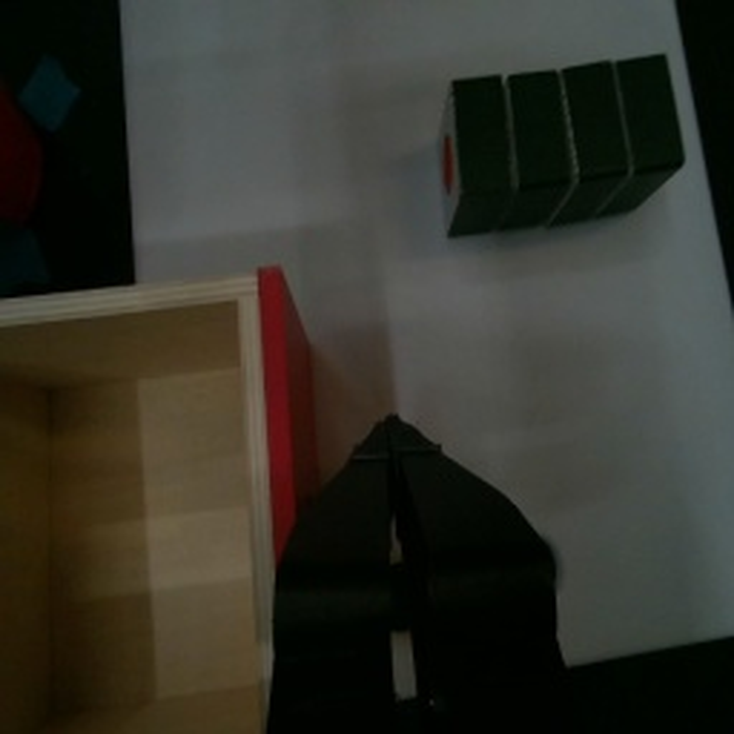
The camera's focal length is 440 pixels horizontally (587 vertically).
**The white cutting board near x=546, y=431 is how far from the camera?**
Roughly 18.2 cm.

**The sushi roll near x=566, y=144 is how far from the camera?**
Roughly 16.1 cm.

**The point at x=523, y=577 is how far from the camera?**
Roughly 7.5 cm.

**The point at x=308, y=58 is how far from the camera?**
Roughly 20.2 cm.

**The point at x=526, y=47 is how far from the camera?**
Roughly 20.3 cm.

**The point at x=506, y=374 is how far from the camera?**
Roughly 18.5 cm.

